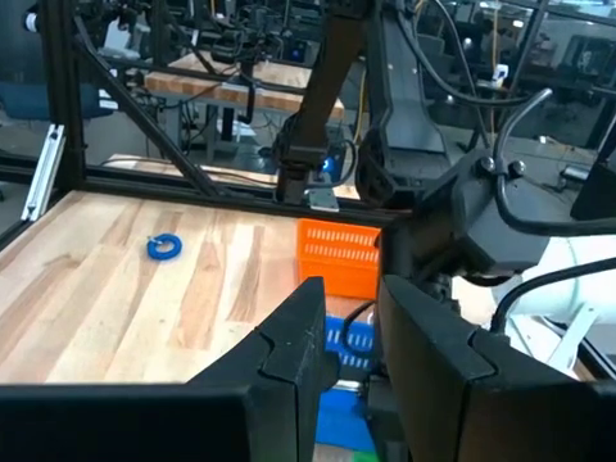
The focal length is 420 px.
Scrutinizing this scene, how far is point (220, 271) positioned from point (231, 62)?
143.2 cm

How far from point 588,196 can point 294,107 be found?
2.899m

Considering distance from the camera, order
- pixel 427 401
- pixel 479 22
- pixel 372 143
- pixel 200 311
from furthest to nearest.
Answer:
pixel 479 22
pixel 200 311
pixel 372 143
pixel 427 401

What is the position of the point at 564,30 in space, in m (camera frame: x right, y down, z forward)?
(2.309, -1.812, 3.673)

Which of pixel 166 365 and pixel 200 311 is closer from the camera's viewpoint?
pixel 166 365

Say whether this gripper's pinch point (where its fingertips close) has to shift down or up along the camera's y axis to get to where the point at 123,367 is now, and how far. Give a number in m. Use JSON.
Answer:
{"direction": "down", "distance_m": 0.110}

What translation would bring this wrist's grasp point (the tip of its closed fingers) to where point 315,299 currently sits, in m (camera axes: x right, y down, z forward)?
(-0.013, -0.004, -0.019)

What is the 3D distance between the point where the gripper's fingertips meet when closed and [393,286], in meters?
0.013

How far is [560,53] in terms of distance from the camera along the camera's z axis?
147.92 inches

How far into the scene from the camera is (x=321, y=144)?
25.15 inches

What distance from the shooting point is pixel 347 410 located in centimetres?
32.8

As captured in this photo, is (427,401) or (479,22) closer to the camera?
(427,401)

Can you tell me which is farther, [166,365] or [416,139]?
[166,365]

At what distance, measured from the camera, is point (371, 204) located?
12.76 inches

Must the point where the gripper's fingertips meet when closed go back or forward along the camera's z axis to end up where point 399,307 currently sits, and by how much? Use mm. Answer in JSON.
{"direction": "back", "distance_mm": 22}

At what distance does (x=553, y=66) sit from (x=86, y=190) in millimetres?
4352

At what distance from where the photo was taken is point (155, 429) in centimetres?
3.7

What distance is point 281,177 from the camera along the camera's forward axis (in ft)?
2.305

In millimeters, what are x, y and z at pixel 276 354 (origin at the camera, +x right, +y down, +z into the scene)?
(-5, 19, 66)

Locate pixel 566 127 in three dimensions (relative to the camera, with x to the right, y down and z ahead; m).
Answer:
(2.610, -1.044, 4.123)

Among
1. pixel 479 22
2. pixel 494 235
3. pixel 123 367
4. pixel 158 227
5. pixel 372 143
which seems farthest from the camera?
pixel 479 22

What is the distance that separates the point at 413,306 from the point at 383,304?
0.65 inches

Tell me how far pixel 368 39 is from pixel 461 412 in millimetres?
382

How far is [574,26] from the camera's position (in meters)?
3.641

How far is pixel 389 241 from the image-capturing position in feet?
1.031

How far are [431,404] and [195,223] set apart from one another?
2.039ft

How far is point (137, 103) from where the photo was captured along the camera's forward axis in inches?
25.70
